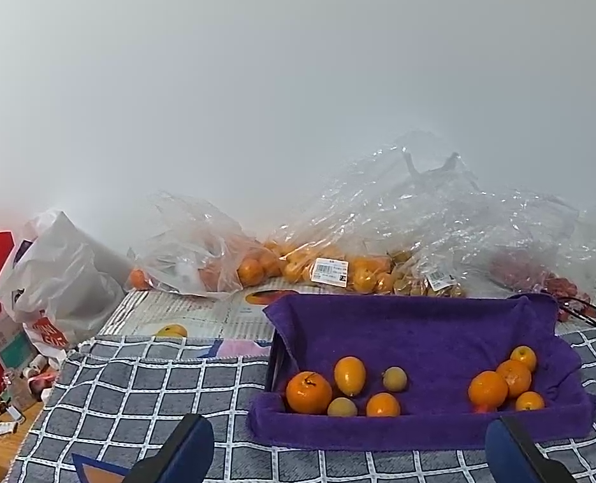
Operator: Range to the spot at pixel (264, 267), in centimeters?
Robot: approx. 61.1 centimeters
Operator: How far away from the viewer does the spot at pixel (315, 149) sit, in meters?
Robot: approx. 0.613 meters
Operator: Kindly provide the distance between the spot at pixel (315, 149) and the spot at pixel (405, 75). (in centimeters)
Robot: approx. 18.6 centimeters
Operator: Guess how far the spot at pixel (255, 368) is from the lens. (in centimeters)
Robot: approx. 41.3 centimeters
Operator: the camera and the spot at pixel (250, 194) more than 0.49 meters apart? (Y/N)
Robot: Y
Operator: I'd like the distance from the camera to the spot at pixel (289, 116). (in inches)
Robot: approx. 23.5 inches
